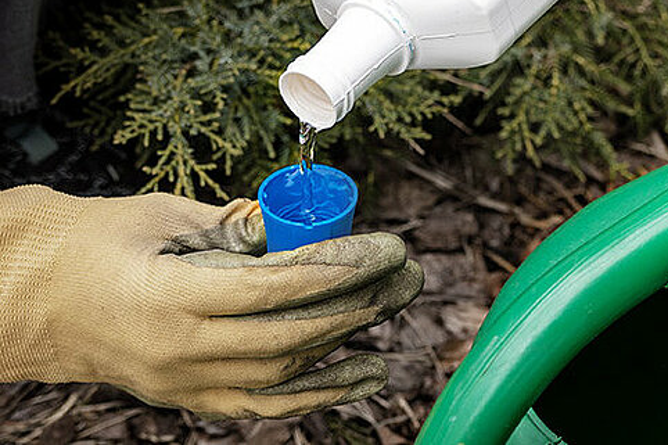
Prompt: Tell me how much more distant the small twig @ (x=480, y=200) is than the pouring liquid stream @ (x=311, y=186).
Response: About 337 mm.

Prompt: What's the z-distance of point (x=103, y=312) from the camera?
Response: The depth is 583 mm.

Prompt: Give the 3D distance separating point (x=125, y=318) and the pouring liquid stream @ (x=311, y=186).
Response: Close to 95 mm.

